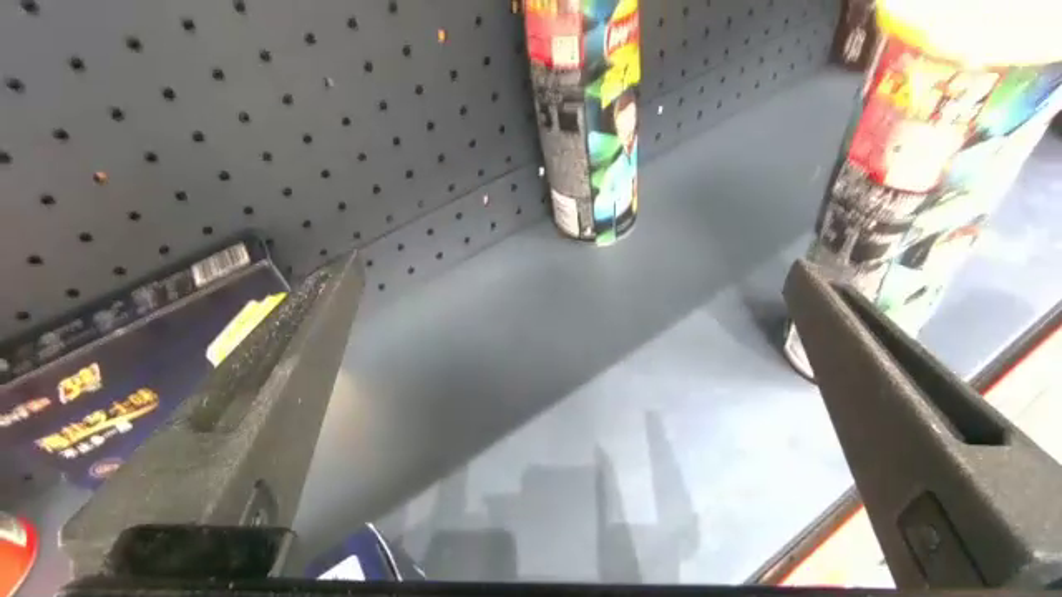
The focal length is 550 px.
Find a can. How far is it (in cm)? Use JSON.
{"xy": [584, 32], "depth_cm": 29.8}
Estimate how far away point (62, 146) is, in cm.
25.0
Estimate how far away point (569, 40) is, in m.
0.301
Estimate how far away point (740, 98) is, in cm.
51.8
